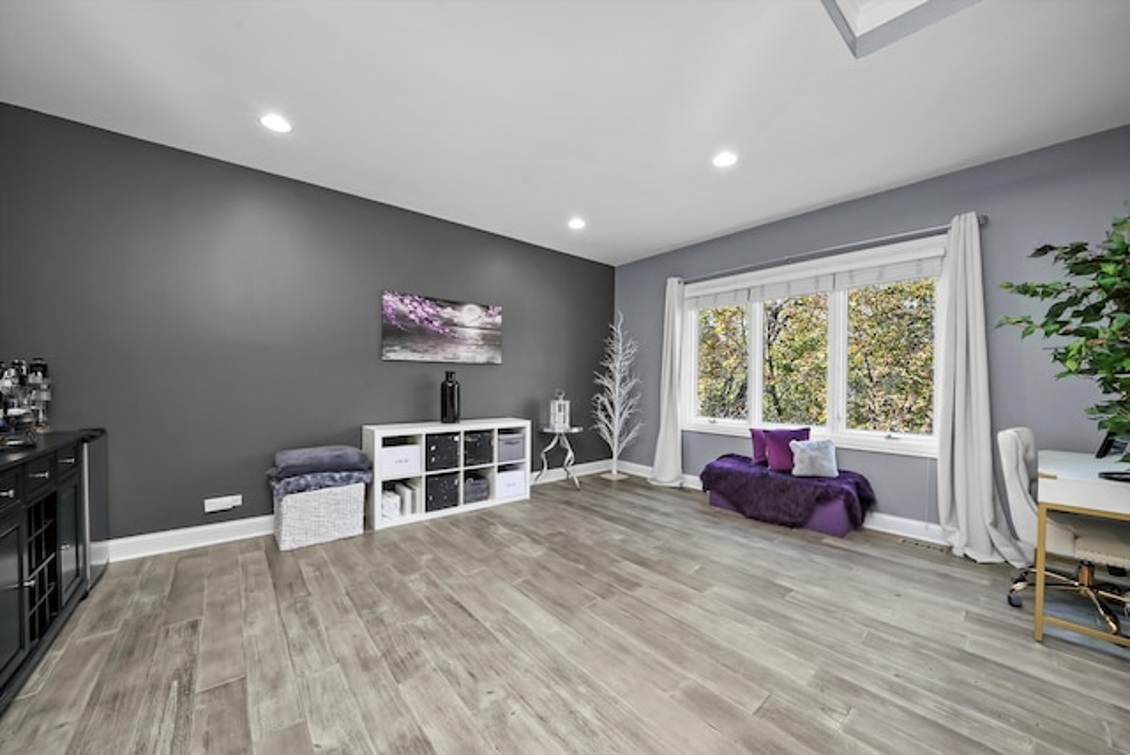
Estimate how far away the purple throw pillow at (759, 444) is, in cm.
395.3
